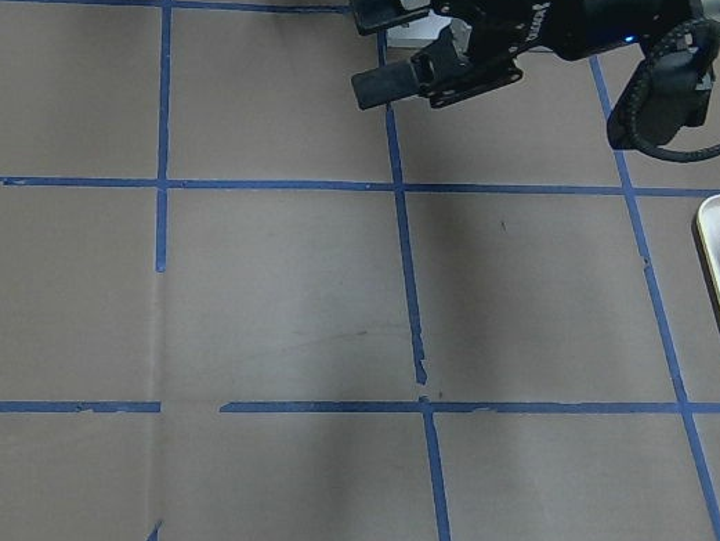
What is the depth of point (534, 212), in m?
0.97
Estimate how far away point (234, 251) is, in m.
0.94
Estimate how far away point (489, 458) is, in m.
0.84
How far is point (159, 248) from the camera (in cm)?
93.4
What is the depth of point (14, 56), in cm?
103.9
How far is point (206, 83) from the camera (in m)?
1.04
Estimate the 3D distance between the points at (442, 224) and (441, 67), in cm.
40.8
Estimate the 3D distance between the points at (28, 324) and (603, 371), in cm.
53.4
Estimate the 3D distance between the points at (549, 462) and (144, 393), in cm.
36.1
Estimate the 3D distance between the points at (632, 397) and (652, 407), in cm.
1.9
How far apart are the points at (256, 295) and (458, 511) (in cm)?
26.3
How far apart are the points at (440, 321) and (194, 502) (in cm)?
28.8
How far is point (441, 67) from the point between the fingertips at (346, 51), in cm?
6.5
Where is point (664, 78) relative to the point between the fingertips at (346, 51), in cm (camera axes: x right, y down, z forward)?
15.0, 2.7, -6.5
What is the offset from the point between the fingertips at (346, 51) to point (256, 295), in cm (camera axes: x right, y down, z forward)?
-4.3, 14.9, 36.8
